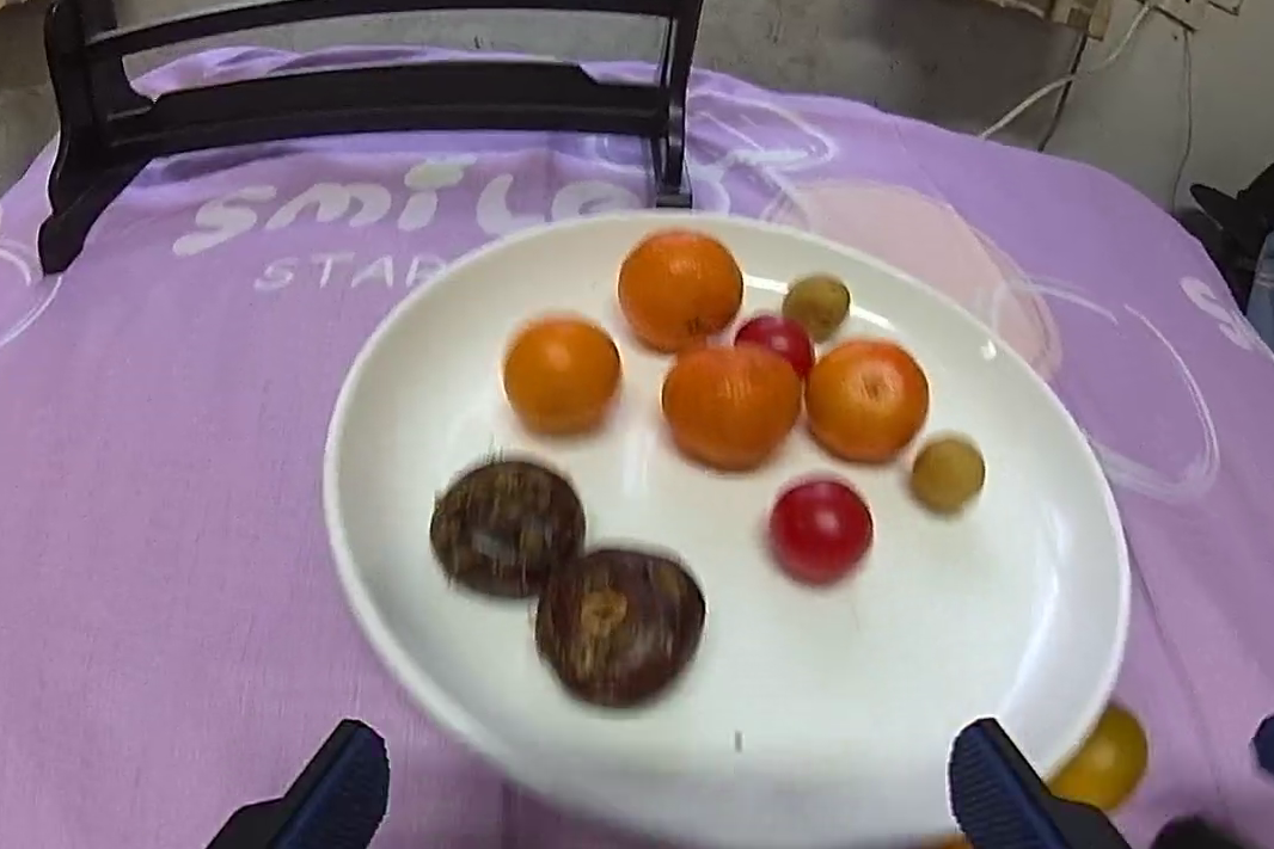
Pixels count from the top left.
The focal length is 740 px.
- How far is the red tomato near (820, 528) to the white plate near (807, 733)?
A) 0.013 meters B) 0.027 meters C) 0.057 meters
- C)
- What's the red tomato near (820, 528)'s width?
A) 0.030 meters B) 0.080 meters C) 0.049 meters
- A)
